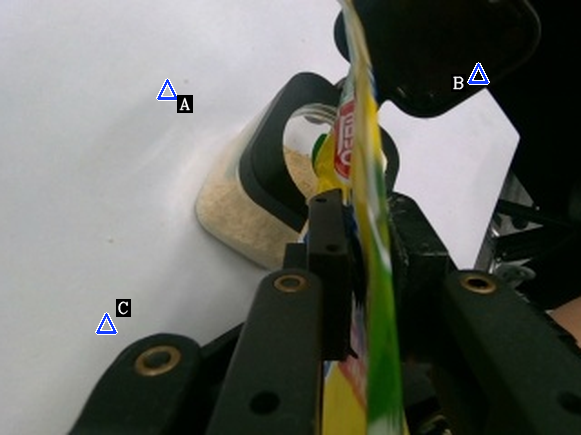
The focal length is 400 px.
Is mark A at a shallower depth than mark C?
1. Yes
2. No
2. No
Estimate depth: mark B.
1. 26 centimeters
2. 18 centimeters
2. 18 centimeters
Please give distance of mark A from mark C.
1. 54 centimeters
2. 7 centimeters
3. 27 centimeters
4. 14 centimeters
4. 14 centimeters
